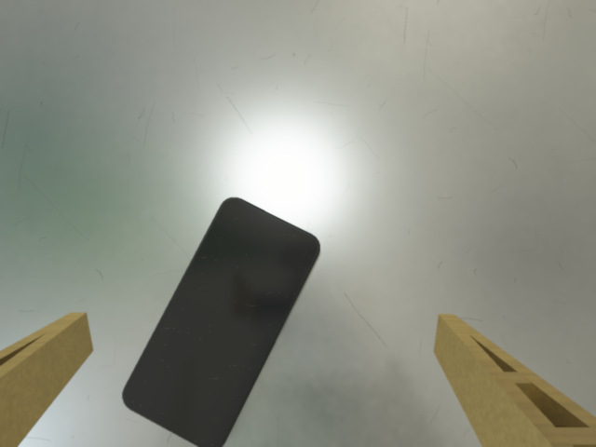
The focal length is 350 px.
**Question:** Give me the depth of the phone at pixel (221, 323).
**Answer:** roughly 8.7 in

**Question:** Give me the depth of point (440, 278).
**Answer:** roughly 9.1 in

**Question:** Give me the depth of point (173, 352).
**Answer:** roughly 8.7 in

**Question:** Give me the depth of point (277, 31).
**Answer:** roughly 9.7 in

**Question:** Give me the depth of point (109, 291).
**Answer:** roughly 9.1 in

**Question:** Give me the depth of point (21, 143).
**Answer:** roughly 9.5 in

